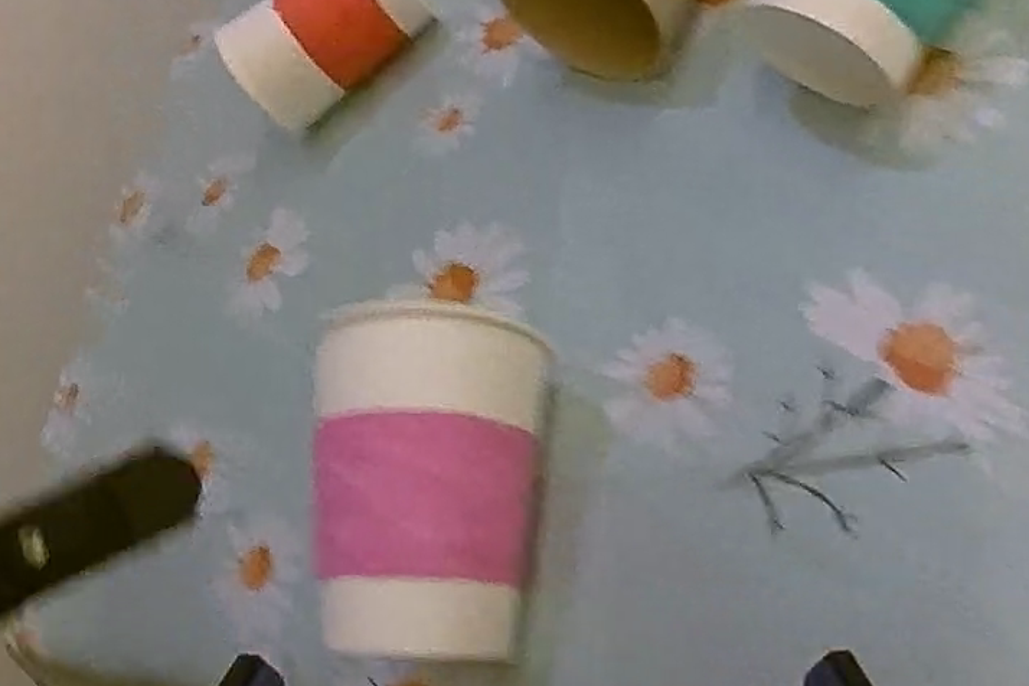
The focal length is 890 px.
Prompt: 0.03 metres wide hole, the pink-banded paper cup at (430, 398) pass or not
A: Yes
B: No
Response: B: No

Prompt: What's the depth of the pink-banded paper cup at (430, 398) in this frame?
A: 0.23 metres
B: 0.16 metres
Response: A: 0.23 metres

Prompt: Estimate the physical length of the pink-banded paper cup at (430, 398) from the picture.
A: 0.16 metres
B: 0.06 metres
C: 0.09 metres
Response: C: 0.09 metres

